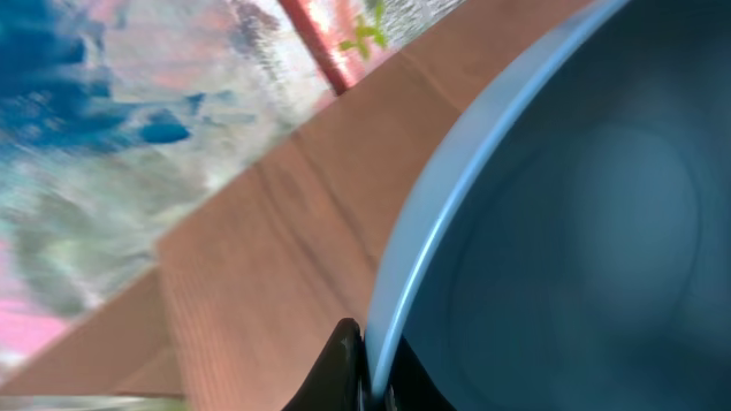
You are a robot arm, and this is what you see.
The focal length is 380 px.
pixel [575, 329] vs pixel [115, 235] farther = pixel [115, 235]
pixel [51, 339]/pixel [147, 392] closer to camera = pixel [51, 339]
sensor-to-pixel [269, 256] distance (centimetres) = 46.2
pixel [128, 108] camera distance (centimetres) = 43.2
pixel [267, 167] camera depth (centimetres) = 53.5
